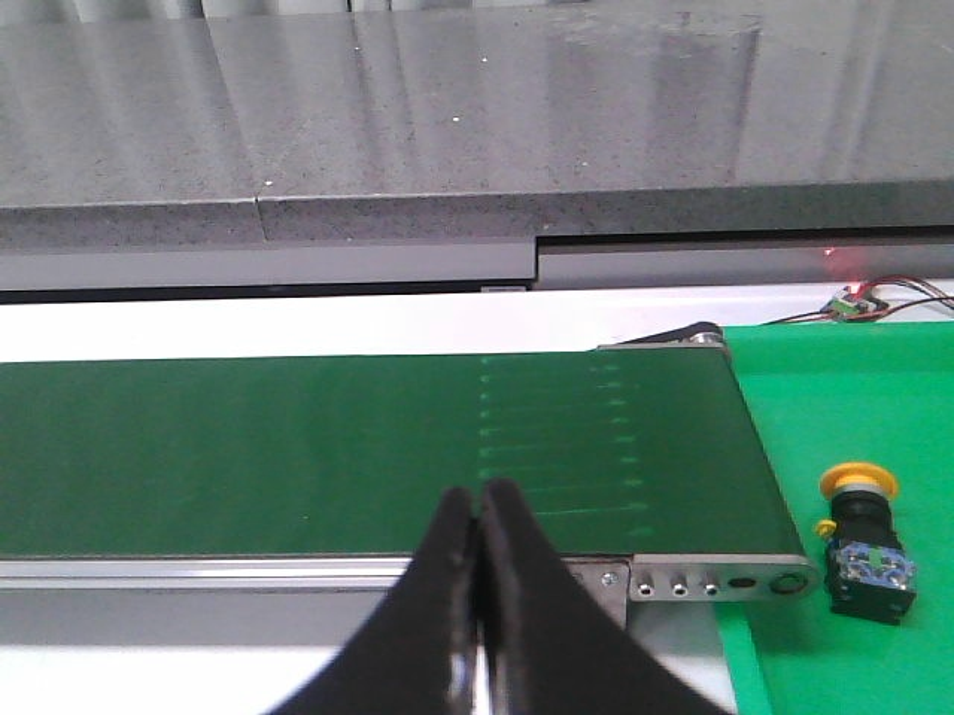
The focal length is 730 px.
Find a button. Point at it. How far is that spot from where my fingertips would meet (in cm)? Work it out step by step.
Where the fingertips would meet: at (486, 539), depth: about 11.7 cm
Button: at (865, 539), depth: about 36.7 cm
Forward = object depth - fingertip depth = 36.7 - 11.7 = 25.0 cm
Right of the fingertips: about 19.0 cm
Down from the fingertips: about 6.7 cm
Straight-line distance = sqrt(forward^2 + right^2 + down^2) = sqrt(25.0^2 + 19.0^2 + 6.7^2) = 32.1 cm
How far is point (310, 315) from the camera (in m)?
0.616
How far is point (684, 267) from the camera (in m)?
0.621
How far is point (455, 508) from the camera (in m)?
0.104
